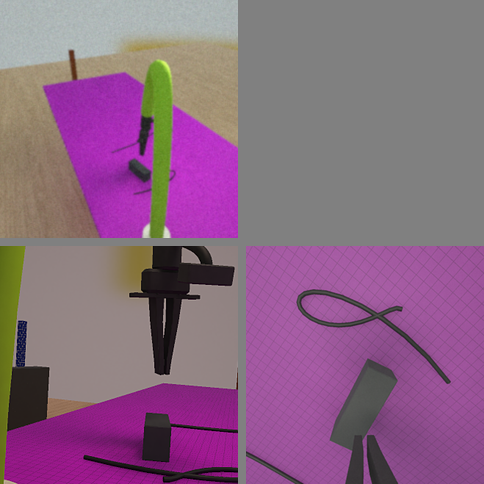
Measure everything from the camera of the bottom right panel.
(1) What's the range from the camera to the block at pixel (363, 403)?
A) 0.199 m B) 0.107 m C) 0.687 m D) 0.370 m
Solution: A
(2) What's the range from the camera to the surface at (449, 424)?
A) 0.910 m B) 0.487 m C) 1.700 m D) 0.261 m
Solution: D
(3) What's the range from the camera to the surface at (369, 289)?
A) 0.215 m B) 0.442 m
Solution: A
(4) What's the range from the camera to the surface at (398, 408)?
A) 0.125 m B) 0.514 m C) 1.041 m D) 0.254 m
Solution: D
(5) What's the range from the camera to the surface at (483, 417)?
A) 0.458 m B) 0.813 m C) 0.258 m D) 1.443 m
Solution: C
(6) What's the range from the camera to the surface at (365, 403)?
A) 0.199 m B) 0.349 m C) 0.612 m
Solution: A
